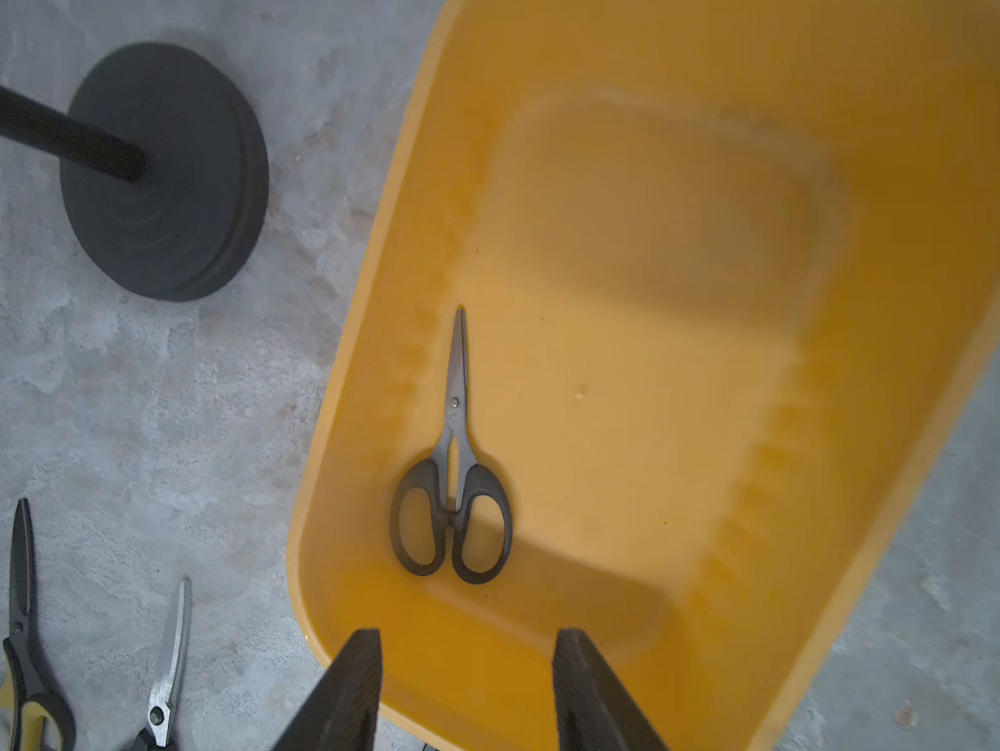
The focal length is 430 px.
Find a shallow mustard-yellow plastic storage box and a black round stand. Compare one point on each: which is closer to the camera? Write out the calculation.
Shallow mustard-yellow plastic storage box: pixel (732, 208), depth ≈ 17.4 cm
Black round stand: pixel (156, 141), depth ≈ 21.0 cm
Comparison: 17.4 < 21.0
Closer: shallow mustard-yellow plastic storage box
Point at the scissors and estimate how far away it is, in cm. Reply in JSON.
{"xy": [427, 475], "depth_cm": 20.7}
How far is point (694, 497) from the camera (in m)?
0.187
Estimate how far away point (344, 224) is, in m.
0.215
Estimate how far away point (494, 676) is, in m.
0.191
